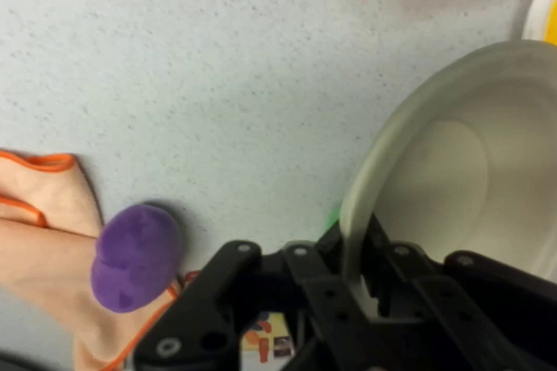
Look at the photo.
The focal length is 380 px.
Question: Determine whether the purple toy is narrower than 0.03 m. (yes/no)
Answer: No

